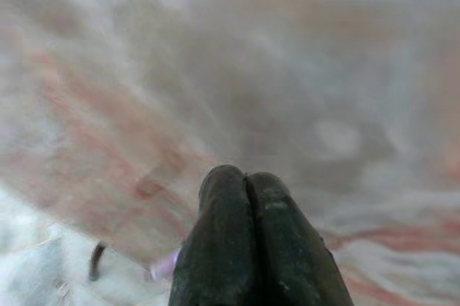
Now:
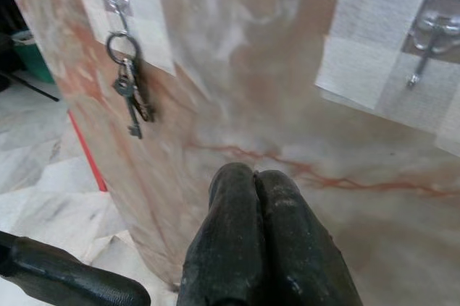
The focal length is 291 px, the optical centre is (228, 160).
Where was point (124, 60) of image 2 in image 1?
out of view
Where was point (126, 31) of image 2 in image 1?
out of view
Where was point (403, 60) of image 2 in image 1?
out of view
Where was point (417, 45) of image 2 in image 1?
out of view
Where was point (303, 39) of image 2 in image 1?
out of view
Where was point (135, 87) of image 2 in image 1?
out of view
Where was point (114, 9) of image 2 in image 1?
out of view
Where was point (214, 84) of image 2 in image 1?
out of view
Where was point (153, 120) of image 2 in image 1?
out of view
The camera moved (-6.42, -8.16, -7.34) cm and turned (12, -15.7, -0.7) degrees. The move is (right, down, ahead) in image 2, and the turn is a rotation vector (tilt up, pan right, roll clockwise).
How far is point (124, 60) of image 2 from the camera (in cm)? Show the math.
In image 1: out of view, so can't triangulate
Estimated depth ≈ 23.6 cm
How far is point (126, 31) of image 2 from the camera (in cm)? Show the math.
In image 1: out of view, so can't triangulate
Estimated depth ≈ 22.8 cm
